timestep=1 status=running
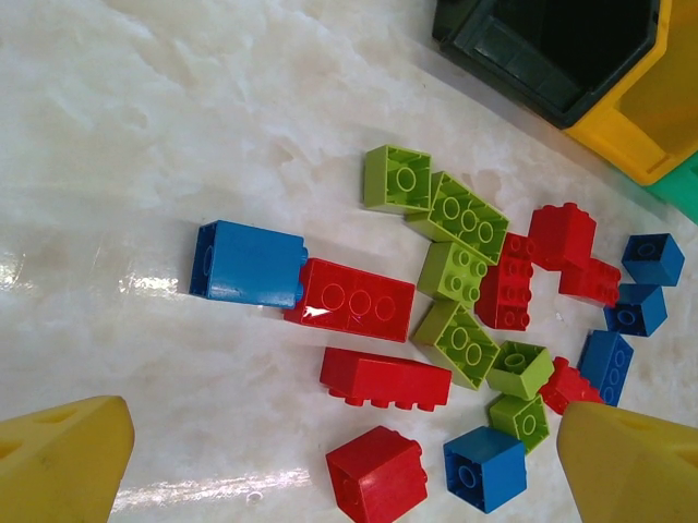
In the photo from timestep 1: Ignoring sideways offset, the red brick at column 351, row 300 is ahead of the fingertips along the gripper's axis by 11.3 cm.
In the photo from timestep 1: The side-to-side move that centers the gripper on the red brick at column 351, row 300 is 0.3 cm right.
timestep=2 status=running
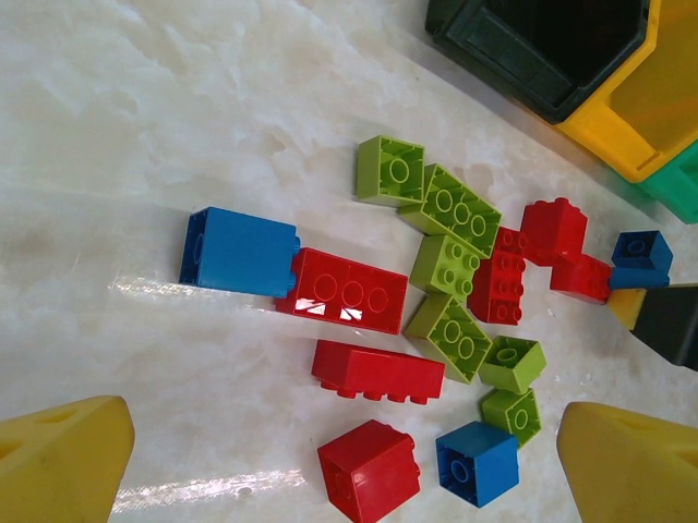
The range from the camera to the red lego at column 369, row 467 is 20.6 cm.
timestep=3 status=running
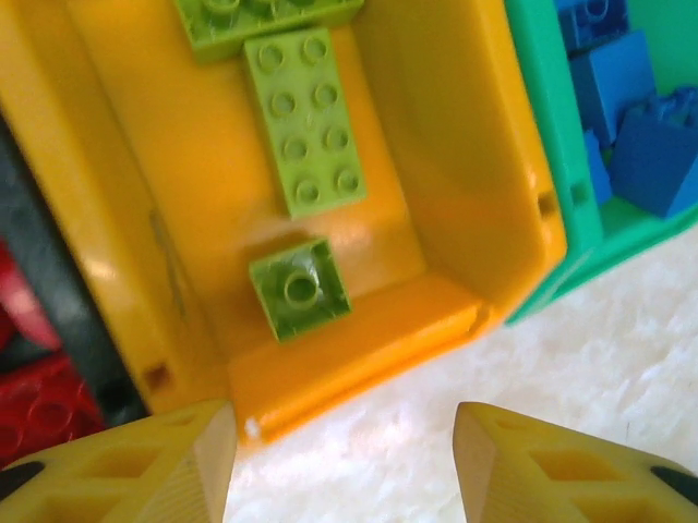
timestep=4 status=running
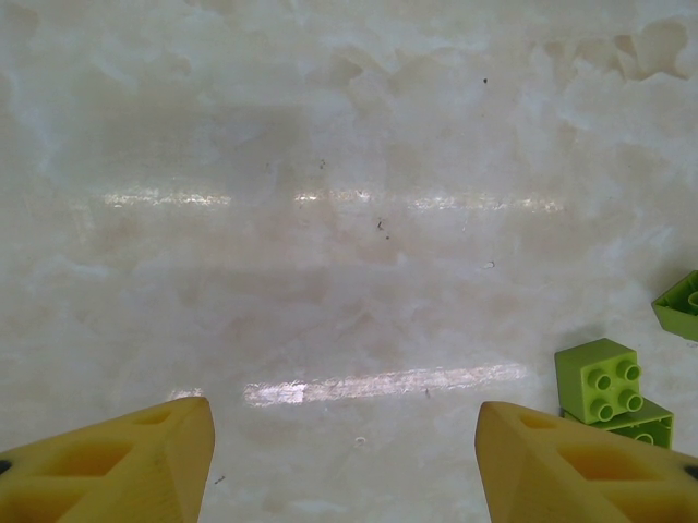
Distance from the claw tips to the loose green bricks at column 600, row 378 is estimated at 17.2 cm.
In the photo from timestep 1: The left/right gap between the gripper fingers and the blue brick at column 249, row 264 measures 3.9 cm left.
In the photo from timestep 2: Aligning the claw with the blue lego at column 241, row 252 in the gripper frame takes 4.1 cm left and 0.1 cm up.
